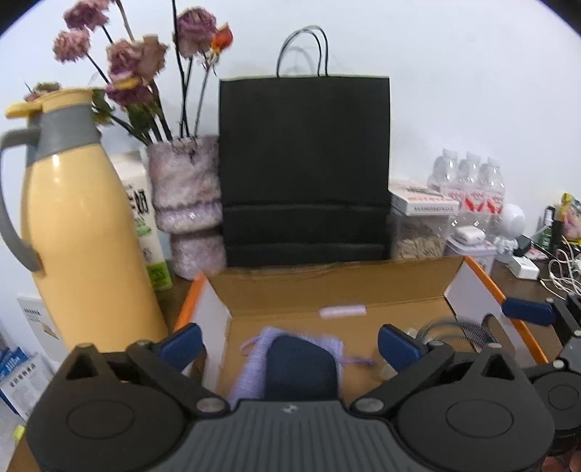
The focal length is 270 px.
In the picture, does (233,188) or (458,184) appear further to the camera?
(458,184)

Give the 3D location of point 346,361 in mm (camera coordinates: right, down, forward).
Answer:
(57, 101, 259)

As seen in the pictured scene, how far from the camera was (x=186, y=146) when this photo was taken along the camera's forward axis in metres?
0.344

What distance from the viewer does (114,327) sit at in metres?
0.225

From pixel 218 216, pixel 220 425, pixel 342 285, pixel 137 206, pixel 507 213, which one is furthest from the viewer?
pixel 507 213

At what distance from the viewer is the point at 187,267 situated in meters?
0.443

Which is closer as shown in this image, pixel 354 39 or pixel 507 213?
pixel 354 39

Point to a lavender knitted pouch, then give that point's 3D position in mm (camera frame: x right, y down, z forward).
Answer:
(254, 359), at (-35, 94, 247)

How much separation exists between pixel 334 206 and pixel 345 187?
0.033 meters

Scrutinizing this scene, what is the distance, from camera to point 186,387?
0.066 meters

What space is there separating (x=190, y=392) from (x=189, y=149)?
0.367 metres

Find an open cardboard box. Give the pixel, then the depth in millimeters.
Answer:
(327, 287), 308 millimeters

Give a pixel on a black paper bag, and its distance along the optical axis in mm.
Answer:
(305, 163), 370 mm

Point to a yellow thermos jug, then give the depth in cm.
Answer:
(84, 225), 18.3 cm

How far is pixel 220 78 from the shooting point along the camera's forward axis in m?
0.392

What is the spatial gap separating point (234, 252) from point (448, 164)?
43.4cm

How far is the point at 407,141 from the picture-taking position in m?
0.445

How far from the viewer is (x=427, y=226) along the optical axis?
386mm

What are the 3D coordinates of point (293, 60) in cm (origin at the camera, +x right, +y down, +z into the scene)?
(0.5, -36.2, 38.4)

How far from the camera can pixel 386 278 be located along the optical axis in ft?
0.997

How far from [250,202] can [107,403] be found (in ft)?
1.217
